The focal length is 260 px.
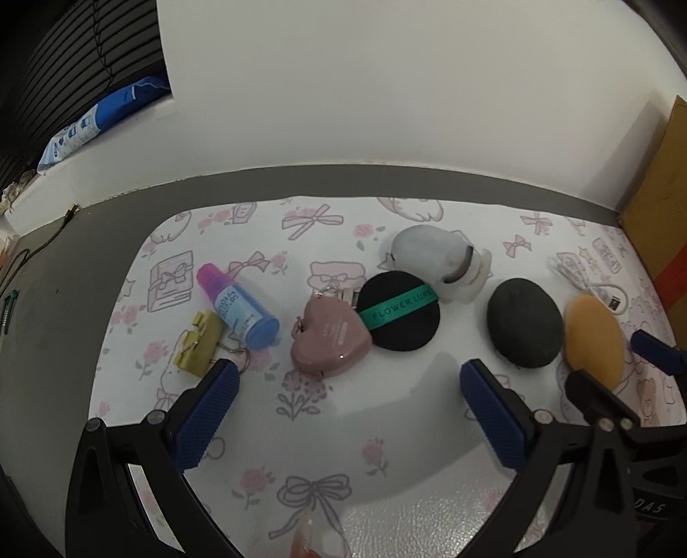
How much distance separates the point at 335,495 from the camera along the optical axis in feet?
0.277

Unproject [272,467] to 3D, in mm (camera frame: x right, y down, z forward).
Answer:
(-33, 79, 90)

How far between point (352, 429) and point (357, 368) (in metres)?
0.029

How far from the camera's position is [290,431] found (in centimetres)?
10.0

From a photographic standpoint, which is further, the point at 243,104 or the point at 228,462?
the point at 243,104

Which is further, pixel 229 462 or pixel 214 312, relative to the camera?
pixel 214 312

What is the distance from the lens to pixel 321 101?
0.168m

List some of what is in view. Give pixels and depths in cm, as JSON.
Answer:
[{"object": "pink heart-shaped case", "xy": [328, 338], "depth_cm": 10.6}]

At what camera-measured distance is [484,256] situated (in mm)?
141

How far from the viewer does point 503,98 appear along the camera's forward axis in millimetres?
152

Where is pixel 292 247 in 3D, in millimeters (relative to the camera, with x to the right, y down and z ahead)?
(-35, -23, 159)

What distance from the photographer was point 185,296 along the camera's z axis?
13.7cm

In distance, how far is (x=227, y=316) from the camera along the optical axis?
0.379 ft

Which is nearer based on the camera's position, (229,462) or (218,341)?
(229,462)

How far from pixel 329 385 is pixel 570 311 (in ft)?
0.504

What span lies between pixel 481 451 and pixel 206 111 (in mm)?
293

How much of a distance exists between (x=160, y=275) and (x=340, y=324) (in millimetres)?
132

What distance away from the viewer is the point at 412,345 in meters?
0.120
